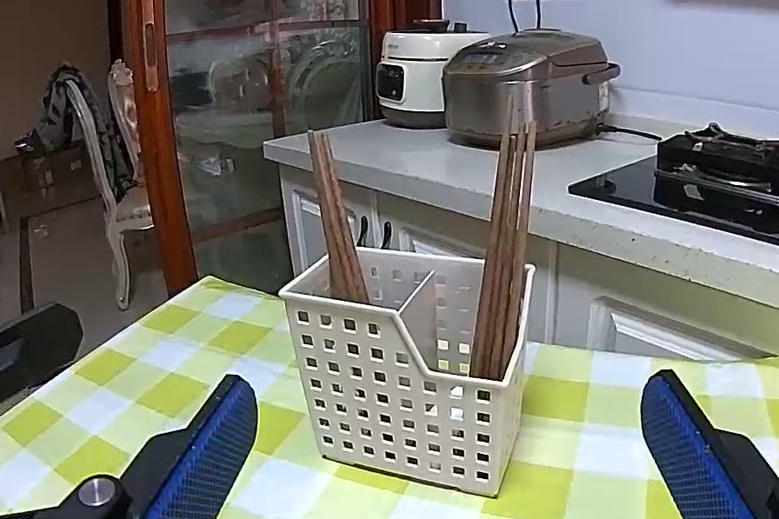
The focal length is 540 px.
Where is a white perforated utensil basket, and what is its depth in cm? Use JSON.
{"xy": [395, 401], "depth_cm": 33.5}
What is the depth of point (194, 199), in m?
1.235
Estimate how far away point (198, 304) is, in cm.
62.7
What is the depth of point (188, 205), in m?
1.227
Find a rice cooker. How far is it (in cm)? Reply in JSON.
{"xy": [414, 56], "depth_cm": 115.1}
